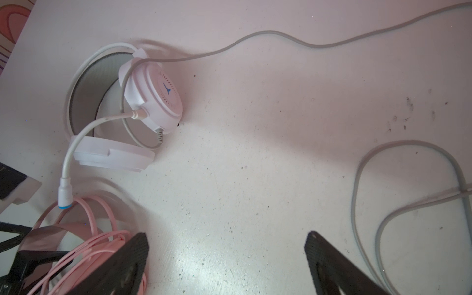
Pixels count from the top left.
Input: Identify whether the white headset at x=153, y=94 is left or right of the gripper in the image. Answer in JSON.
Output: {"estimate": "left"}
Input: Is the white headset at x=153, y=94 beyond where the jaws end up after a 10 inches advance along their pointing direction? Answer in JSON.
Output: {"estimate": false}
